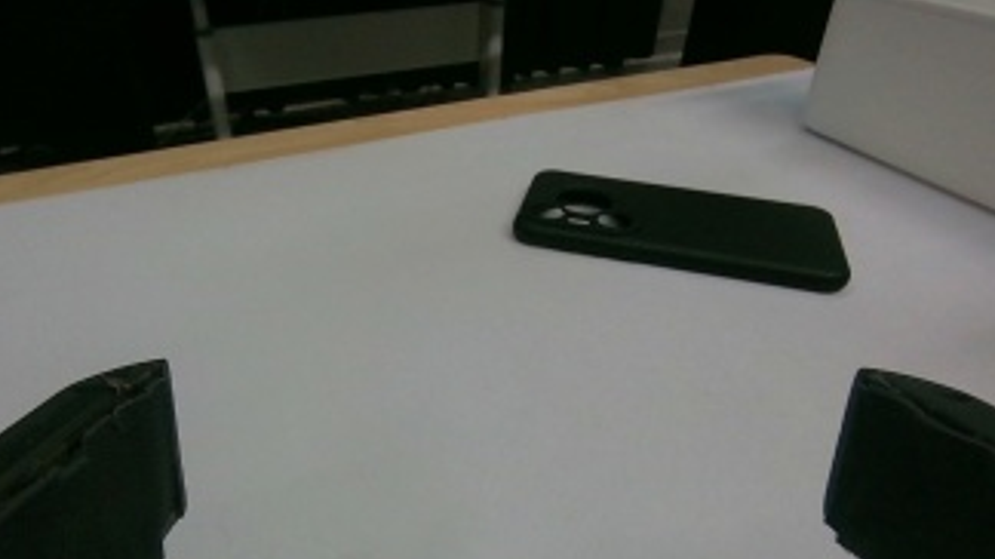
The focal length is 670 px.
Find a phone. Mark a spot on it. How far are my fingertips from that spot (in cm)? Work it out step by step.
Where the fingertips would meet: at (498, 410), depth ≈ 11.4 cm
Phone: at (747, 238), depth ≈ 33.6 cm
Ahead = object depth - fingertip depth = 33.6 - 11.4 = 22.2 cm
Right of the fingertips ≈ 14.5 cm
Down from the fingertips ≈ -7.3 cm
Straight-line distance = √(ahead² + right² + down²) = √(22.2² + 14.5² + (-7.3)²) = 27.5 cm
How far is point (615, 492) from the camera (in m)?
0.222
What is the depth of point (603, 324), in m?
0.295
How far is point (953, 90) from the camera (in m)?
0.378
